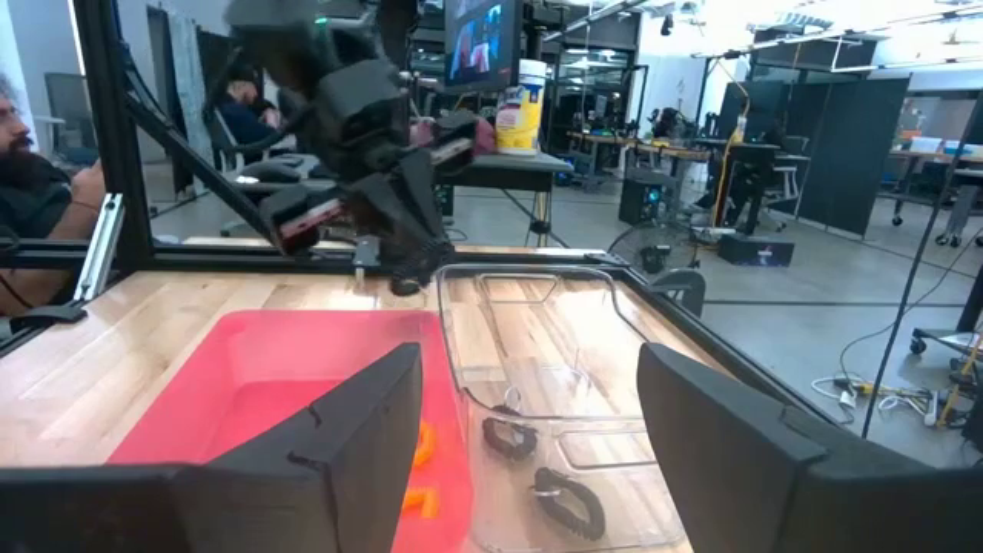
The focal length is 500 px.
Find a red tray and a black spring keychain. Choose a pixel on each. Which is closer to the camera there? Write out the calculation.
Red tray: pixel (274, 355), depth ~ 44.3 cm
Black spring keychain: pixel (555, 483), depth ~ 36.0 cm
Depths: 36.0 < 44.3
Answer: black spring keychain
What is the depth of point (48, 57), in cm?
340.1
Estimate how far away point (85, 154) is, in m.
3.42
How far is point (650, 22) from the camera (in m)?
4.93
